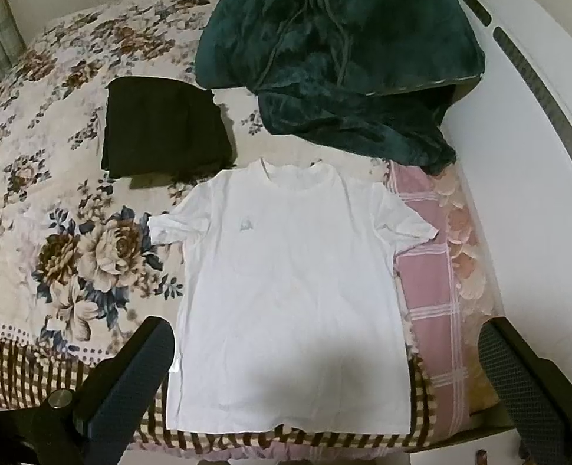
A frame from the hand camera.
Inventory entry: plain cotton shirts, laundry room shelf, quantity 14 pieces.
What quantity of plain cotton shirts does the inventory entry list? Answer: The entry lists 14 pieces.
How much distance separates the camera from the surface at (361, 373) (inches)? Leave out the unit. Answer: 24.6
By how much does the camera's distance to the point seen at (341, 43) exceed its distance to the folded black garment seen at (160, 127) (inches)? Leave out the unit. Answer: 5.4
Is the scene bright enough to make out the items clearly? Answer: Yes, the scene is lit well enough to see the items clearly.
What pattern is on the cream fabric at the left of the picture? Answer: It has a floral pattern with large brownish flowers and dark leaves.
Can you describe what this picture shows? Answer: A white T-shirt lies spread out on patterned fabric, with a folded black cloth and a dark green cloth above it and dark gripper fingers at the lower corners.
